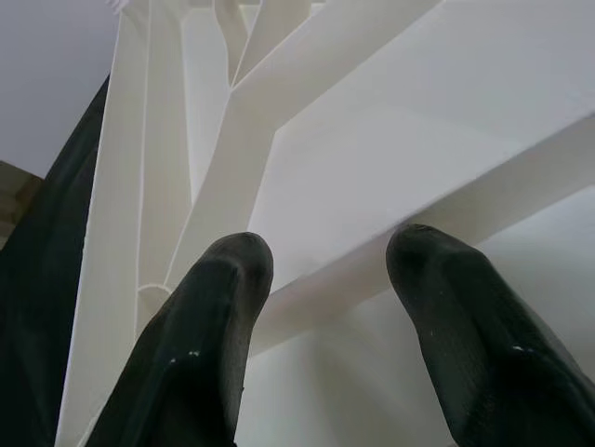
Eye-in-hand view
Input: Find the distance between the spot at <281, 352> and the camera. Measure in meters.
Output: 0.129 meters
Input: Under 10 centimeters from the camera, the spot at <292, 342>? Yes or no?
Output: no
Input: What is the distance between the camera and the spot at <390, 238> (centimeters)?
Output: 9.7 centimeters
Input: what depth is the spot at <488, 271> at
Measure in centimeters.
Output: 6.8 centimeters
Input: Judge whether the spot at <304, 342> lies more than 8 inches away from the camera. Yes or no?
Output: no
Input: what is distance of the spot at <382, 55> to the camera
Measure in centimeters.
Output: 17.3 centimeters
